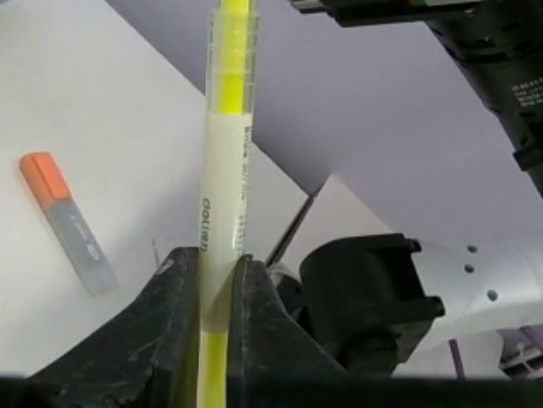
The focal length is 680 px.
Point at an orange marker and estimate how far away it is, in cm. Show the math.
Pixel: (41, 174)
Endpoints: (31, 154), (107, 292)
Span in the image = √((107 − 31)² + (292 − 154)²) = 158 px
Physical span ≈ 11.4 cm
Distance = focal length × physical span / span in the image = 680 × 11.4 / 158 = 49.1 cm
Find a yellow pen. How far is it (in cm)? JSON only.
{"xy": [232, 50], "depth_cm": 13.2}
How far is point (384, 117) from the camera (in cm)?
70.1
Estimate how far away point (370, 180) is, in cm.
73.9
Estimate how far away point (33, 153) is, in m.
0.485
